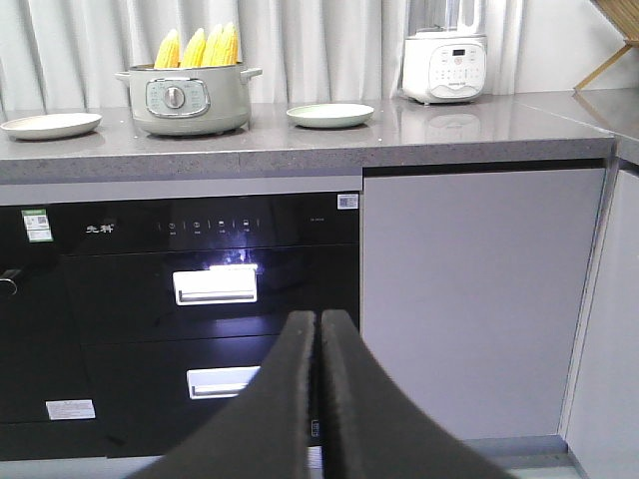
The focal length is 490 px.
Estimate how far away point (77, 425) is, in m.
1.151
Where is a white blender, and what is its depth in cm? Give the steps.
Location: (444, 55)
Opposite edges: (404, 51), (485, 51)
Span in the image = 485 - 404 = 81 px
Physical span ≈ 21.6 cm
Distance = focal length * physical span / span in the image = 490 * 21.6 / 81 = 130.7 cm
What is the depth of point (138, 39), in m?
1.417
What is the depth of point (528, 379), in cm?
113.2
